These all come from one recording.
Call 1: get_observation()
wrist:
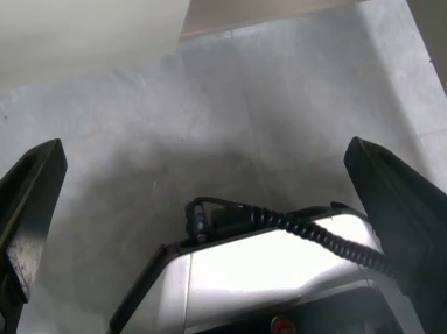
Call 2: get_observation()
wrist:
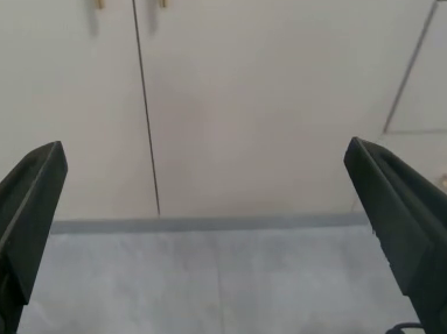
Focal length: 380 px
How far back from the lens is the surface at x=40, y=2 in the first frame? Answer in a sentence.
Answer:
The surface at x=40, y=2 in the first frame lies at roughly 27.1 centimeters from the camera.
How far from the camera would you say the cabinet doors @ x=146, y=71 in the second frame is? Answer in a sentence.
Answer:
Measured from the camera, the cabinet doors @ x=146, y=71 in the second frame is 54.7 centimeters away.
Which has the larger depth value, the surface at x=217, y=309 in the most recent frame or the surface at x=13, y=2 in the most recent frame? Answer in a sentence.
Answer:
Of the two, the surface at x=217, y=309 in the most recent frame and the surface at x=13, y=2 in the most recent frame, the farther is the surface at x=217, y=309 in the most recent frame.
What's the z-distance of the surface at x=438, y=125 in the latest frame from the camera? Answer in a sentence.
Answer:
The range from the camera to the surface at x=438, y=125 in the latest frame is 68.7 centimeters.
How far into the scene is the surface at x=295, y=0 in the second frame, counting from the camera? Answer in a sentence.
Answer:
The range from the camera to the surface at x=295, y=0 in the second frame is 50.7 centimeters.
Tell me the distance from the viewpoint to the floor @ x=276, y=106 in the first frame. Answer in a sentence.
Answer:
In camera coordinates, the floor @ x=276, y=106 in the first frame has a depth of 69.4 centimeters.
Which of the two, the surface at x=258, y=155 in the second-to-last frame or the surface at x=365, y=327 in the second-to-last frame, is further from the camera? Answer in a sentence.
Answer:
Of the surface at x=258, y=155 in the second-to-last frame and the surface at x=365, y=327 in the second-to-last frame, the more distant from the viewpoint is the surface at x=258, y=155 in the second-to-last frame.
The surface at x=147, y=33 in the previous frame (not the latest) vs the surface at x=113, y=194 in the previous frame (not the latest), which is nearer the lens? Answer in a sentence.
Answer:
The surface at x=147, y=33 in the previous frame (not the latest) and the surface at x=113, y=194 in the previous frame (not the latest) differ in depth, and the closer of them is the surface at x=147, y=33 in the previous frame (not the latest).
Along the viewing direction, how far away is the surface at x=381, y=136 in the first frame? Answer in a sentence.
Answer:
The depth of the surface at x=381, y=136 in the first frame is 74.2 centimeters.
